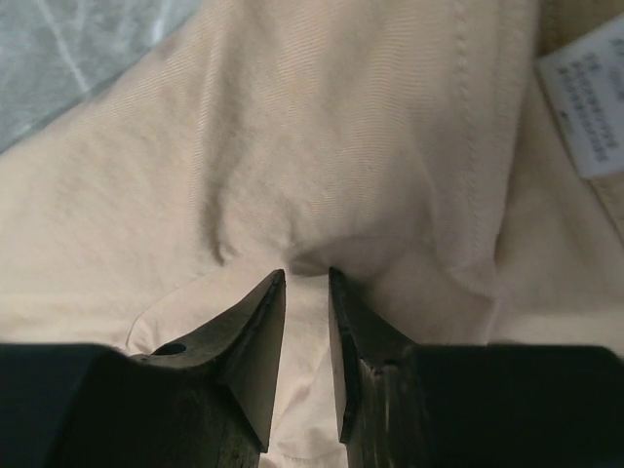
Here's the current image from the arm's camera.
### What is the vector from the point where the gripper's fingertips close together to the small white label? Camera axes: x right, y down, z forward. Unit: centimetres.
(6.5, -5.4, -6.3)

